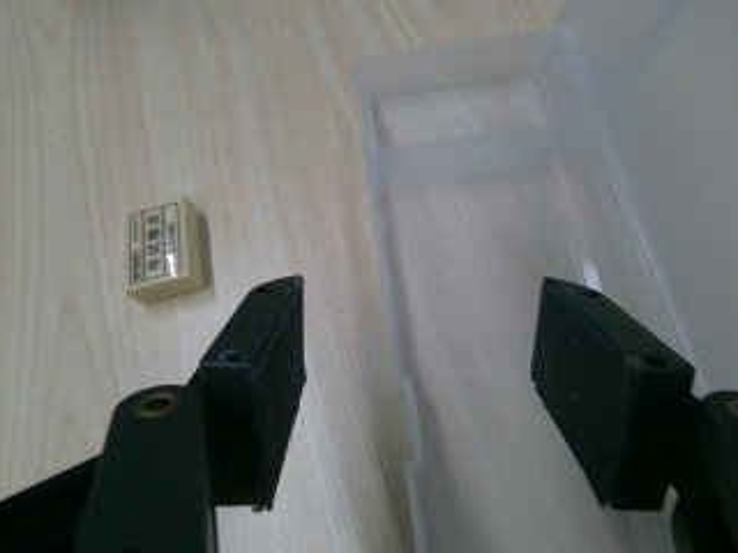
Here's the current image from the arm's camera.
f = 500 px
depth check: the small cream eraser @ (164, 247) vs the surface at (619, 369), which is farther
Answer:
the small cream eraser @ (164, 247)
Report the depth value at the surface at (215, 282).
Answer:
about 173 millimeters
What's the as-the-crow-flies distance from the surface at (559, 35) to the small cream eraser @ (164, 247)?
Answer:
about 157 millimeters
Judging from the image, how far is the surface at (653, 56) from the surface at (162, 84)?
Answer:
about 185 millimeters
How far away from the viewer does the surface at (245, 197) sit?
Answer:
about 186 millimeters
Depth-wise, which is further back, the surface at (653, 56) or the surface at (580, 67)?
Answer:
the surface at (580, 67)
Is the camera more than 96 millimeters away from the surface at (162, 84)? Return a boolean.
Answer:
true
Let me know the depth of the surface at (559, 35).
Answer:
about 179 millimeters
